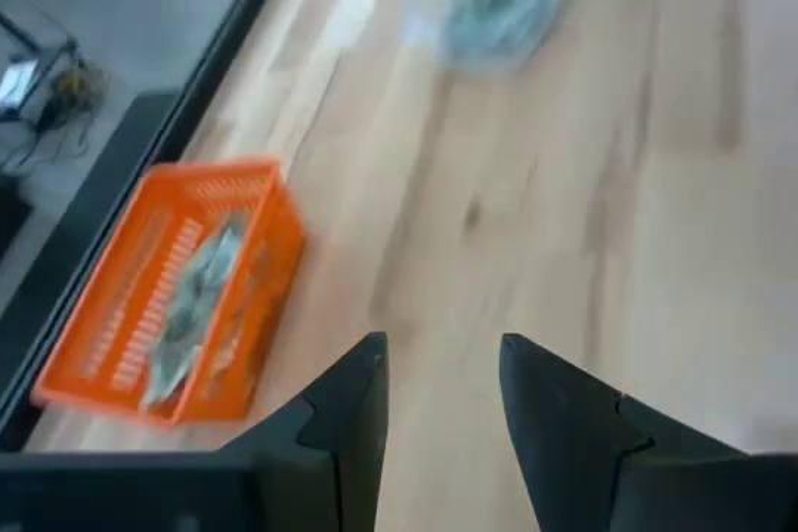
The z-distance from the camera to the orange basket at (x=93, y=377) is 28.0 centimetres.
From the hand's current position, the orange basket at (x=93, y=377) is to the left.
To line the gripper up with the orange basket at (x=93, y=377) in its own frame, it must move 10.0 centimetres down.
